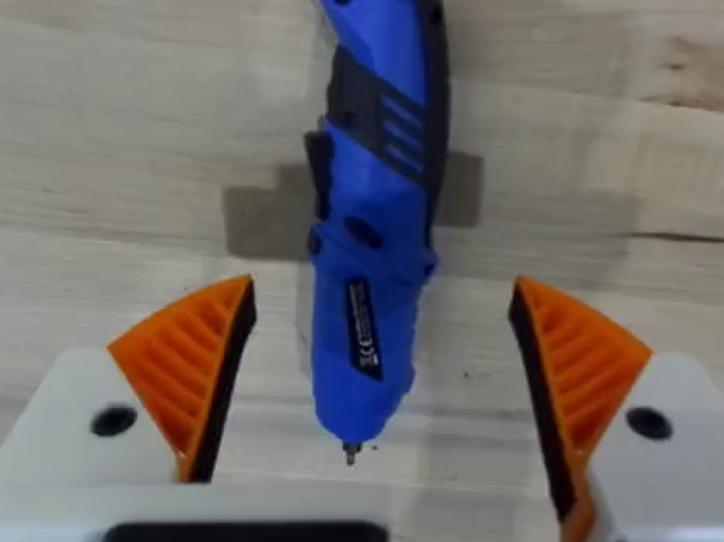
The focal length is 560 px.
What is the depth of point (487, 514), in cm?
34.8
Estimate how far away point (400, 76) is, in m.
0.199
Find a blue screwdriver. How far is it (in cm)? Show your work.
Position in the image: (378, 141)
Edges: (311, 233), (431, 233)
Size in the image = 431 - 311 = 120 px
Real size ≈ 4.9 cm
Depth = focal length × real size / size in the image = 560 × 4.9 / 120 = 22.9 cm
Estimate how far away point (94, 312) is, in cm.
28.1
